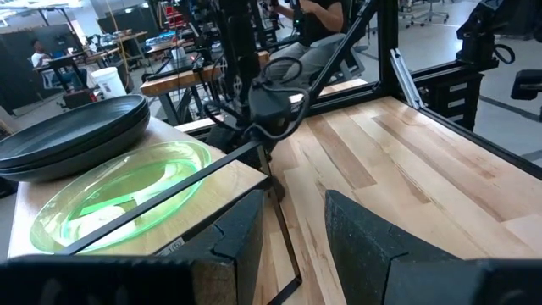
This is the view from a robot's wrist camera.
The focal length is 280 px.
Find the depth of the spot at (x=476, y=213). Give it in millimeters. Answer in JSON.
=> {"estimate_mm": 336}
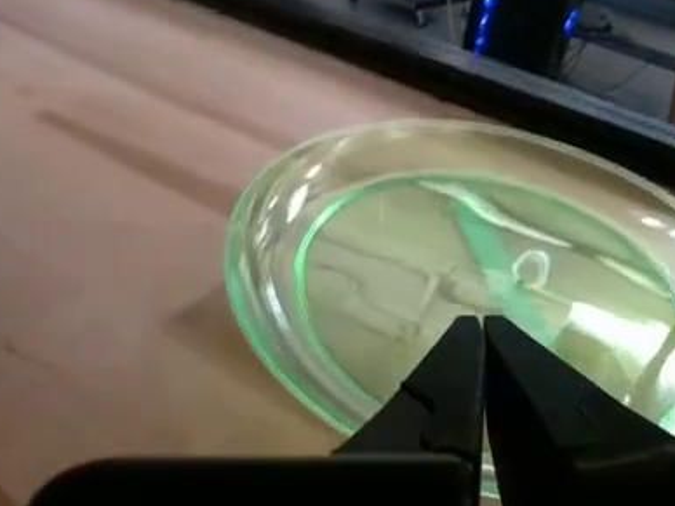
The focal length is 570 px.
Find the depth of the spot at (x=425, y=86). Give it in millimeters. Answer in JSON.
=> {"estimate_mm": 289}
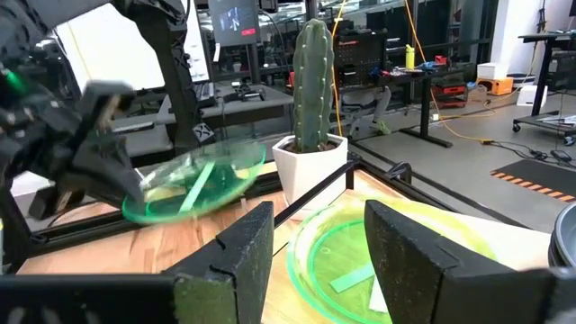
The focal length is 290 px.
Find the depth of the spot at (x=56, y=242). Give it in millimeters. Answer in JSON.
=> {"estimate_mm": 565}
